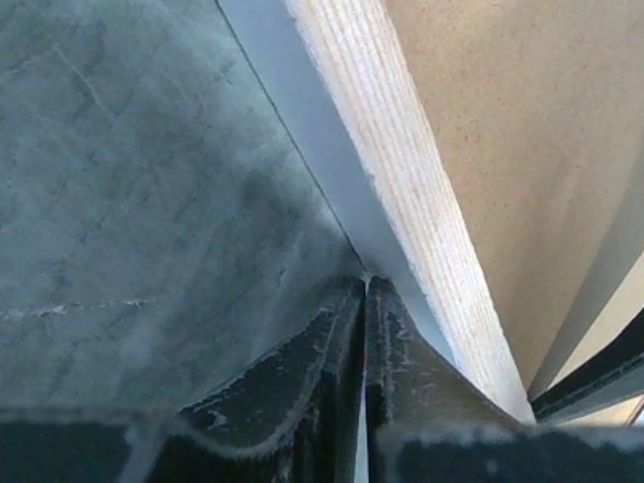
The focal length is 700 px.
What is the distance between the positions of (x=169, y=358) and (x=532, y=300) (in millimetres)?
116

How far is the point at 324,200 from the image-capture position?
0.137 meters

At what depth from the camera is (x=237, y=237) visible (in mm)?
127

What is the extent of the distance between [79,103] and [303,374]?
0.049 meters

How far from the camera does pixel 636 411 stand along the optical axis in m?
0.294

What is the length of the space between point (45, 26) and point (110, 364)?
0.184 ft

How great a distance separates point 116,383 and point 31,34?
6.0 cm

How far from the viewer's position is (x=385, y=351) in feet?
0.327

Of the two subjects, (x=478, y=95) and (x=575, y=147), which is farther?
(x=575, y=147)

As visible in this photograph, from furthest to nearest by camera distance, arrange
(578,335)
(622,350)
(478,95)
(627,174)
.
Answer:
1. (578,335)
2. (627,174)
3. (622,350)
4. (478,95)

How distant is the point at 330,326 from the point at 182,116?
1.59 inches

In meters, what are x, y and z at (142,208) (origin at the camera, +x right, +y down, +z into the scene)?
(-0.028, -0.005, 0.112)

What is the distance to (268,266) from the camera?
0.135 metres

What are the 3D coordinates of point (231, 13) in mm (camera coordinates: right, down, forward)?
(-13, -34, 105)

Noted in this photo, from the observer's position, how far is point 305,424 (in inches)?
2.85

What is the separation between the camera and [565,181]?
188mm

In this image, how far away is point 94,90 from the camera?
0.328 feet

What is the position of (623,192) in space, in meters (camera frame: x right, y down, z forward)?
(0.097, -0.016, 0.214)

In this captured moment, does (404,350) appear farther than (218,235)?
No

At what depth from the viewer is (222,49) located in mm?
110

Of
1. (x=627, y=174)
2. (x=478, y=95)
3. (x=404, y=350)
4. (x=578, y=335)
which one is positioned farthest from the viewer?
(x=578, y=335)

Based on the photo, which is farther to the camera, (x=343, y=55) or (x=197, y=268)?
(x=197, y=268)

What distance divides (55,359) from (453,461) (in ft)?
0.309
